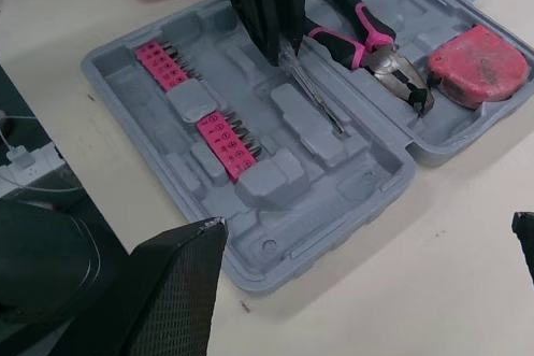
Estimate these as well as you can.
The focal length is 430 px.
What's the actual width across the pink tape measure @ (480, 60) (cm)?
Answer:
About 5.8 cm
